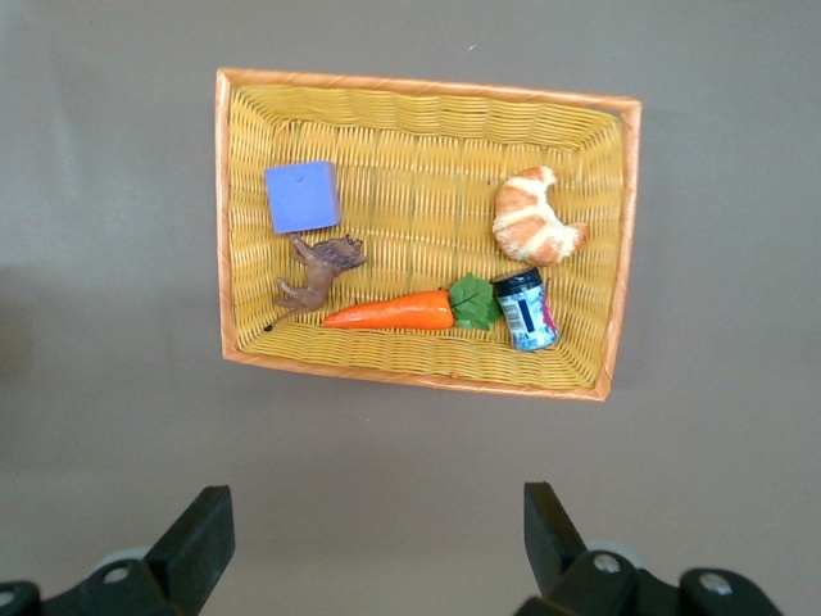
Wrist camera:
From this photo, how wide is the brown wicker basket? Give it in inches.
15.4in
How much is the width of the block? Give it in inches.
2.5in
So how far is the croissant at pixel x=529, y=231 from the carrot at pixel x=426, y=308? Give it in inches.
5.0in
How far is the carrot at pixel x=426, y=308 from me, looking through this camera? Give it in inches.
20.0in
